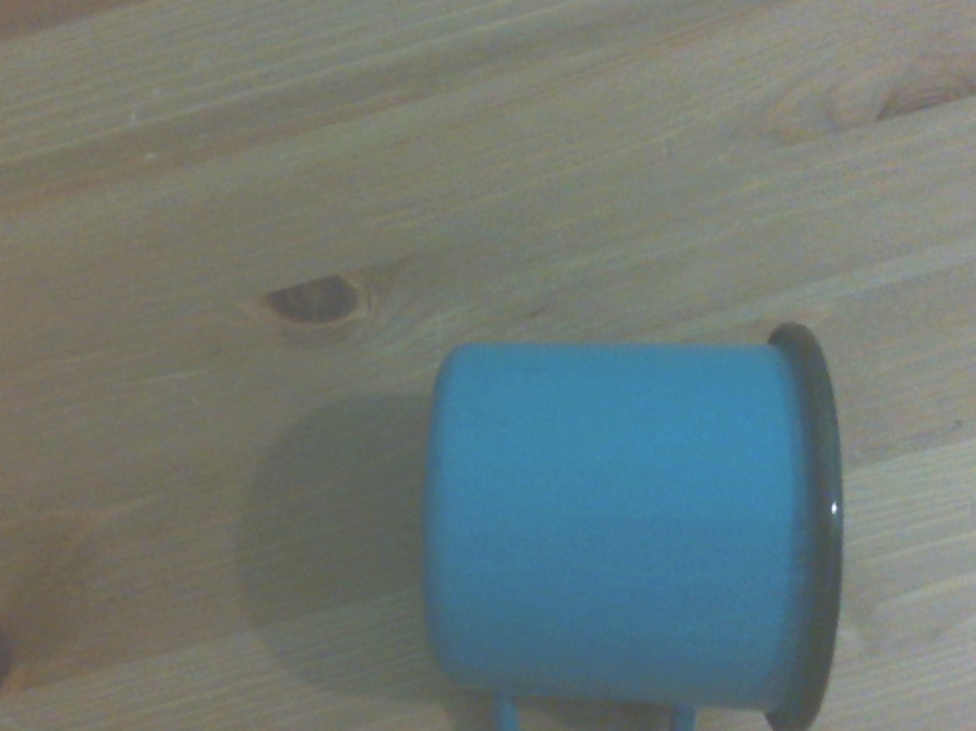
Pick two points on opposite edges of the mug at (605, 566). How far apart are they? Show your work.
Actual size ≈ 7.8 cm
Edges: (425, 578), (840, 552)
Size in pixels = √((840 - 425)² + (578 - 552)²) = 416 px
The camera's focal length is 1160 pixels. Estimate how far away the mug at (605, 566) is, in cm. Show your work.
Distance = focal length · actual size / size in pixels = 1160 · 7.8 / 416 = 21.8 cm
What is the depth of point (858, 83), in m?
0.335
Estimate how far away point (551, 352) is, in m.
0.254
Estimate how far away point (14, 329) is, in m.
0.342
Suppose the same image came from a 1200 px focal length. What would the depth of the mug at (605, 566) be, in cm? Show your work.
Distance = focal length · actual size / size in pixels = 1200 · 7.8 / 416 = 22.5 cm
